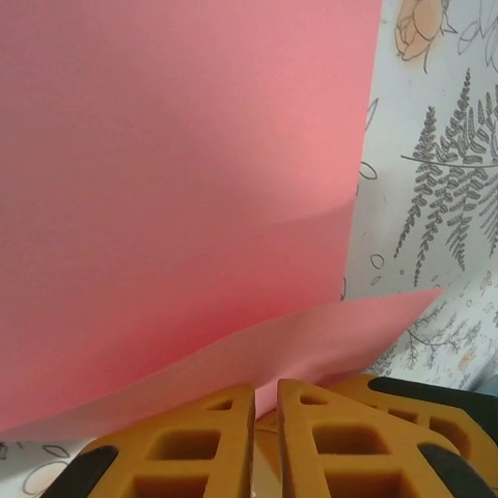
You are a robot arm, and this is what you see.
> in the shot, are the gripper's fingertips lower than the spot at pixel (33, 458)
No.
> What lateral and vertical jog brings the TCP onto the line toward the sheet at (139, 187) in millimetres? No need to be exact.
Left 22 mm; up 52 mm.
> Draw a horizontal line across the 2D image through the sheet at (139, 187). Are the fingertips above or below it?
Below.
